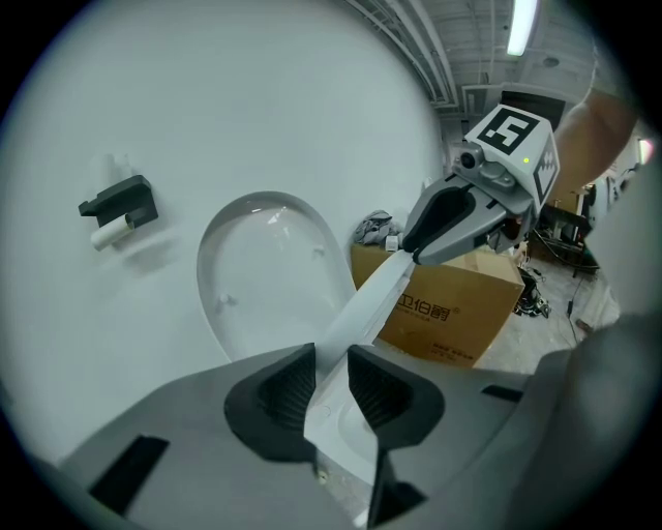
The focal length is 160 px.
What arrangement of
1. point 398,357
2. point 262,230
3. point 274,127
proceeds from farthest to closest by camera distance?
1. point 274,127
2. point 262,230
3. point 398,357

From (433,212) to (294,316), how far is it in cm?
37.4

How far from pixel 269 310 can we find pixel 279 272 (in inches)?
3.60

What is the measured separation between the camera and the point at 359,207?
0.866 metres

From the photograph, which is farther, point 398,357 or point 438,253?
point 438,253

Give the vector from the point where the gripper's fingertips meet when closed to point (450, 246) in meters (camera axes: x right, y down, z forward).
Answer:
(0.107, -0.072, 0.018)

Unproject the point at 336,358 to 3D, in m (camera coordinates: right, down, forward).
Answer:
(0.005, 0.068, 0.104)

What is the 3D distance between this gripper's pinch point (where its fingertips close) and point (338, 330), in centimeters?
0.5

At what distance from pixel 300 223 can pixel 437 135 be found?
3.695m

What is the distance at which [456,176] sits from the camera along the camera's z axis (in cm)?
14.7

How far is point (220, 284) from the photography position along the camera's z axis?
0.268m

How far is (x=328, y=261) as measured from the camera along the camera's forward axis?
1.490ft

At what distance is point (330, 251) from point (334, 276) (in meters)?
0.082

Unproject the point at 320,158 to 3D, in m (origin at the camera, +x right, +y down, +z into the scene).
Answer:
(-0.044, -0.469, 0.605)

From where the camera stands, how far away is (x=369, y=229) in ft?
2.732

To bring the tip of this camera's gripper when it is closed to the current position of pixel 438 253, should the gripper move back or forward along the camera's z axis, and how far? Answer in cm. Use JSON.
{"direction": "forward", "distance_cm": 2.6}

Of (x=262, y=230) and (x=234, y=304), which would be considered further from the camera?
(x=262, y=230)

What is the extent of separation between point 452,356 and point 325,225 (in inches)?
37.45

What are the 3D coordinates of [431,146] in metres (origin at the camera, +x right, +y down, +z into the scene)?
(1.643, -1.936, 1.891)

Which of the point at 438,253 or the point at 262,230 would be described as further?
the point at 262,230

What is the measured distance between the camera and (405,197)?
1.328 m

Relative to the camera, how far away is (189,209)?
341 mm

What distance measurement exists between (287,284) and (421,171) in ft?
6.959

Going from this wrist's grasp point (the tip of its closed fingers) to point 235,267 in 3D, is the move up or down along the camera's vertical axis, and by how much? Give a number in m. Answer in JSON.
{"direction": "up", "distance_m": 0.050}

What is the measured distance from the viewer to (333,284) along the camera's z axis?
1.567 feet

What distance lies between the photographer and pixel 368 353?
87 mm

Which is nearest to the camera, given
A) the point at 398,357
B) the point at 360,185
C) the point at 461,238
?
the point at 398,357
